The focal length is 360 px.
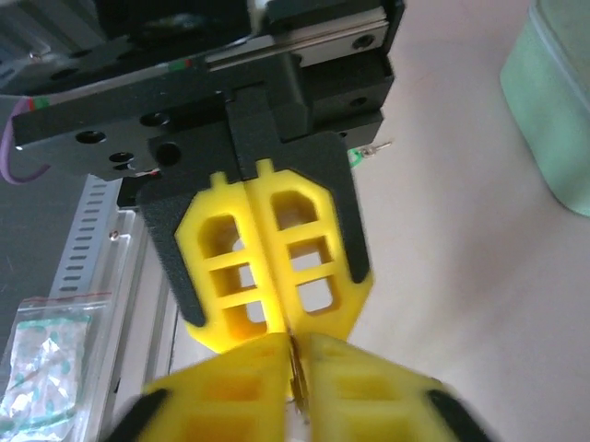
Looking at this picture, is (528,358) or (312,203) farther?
(528,358)

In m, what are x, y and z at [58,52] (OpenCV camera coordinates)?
(-0.046, -0.033, 0.071)

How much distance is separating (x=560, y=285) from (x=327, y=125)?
0.970 feet

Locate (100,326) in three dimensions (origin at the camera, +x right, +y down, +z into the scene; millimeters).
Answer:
(-174, 95, 323)

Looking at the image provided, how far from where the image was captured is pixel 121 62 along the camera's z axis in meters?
0.082

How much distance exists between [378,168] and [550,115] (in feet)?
0.536

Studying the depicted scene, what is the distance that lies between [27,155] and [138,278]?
0.280 metres

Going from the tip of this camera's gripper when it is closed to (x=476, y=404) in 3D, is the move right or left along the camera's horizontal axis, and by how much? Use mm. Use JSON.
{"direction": "right", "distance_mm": 136}

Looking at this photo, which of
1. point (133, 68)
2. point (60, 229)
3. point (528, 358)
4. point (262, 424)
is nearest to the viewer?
point (262, 424)

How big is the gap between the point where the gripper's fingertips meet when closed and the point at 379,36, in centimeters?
8.6

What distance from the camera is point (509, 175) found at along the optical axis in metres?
0.365

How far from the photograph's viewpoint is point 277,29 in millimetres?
90

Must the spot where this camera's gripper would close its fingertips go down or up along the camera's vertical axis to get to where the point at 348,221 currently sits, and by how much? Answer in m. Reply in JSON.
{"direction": "up", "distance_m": 0.034}

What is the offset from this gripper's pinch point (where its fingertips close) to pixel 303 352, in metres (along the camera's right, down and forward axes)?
(0.001, -0.003, -0.009)

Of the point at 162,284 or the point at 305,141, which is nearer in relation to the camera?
the point at 305,141

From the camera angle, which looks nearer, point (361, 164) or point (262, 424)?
point (262, 424)

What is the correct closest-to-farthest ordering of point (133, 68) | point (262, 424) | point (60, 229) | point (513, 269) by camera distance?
1. point (262, 424)
2. point (133, 68)
3. point (513, 269)
4. point (60, 229)

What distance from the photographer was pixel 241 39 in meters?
0.082

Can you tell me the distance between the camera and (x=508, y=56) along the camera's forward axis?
406 millimetres

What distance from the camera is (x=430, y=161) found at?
38.2 cm

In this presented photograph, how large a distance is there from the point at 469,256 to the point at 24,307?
416 mm

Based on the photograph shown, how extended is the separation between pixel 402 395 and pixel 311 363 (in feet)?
0.062

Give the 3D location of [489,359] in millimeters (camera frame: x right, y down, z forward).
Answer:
(156, 110, 285)

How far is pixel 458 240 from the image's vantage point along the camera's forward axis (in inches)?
13.22

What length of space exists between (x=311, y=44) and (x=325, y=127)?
3.8 centimetres

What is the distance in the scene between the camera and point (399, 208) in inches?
14.10

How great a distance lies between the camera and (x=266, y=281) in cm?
9.1
